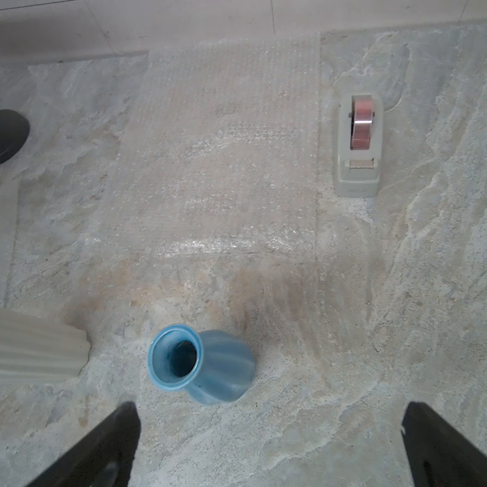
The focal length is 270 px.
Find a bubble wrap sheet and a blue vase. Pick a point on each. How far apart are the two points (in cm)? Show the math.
Bubble wrap sheet: at (214, 176), depth ≈ 38.8 cm
Blue vase: at (203, 362), depth ≈ 18.8 cm
Gap across the image ≈ 17.6 cm
Depth gap = 38.8 − 18.8 = 20.0 cm
Distance = √(gap across the image² + depth gap²) = √(17.6² + 20.0²) = 26.6 cm
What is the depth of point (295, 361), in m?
0.28
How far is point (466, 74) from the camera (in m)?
0.40
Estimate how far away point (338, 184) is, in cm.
33.8
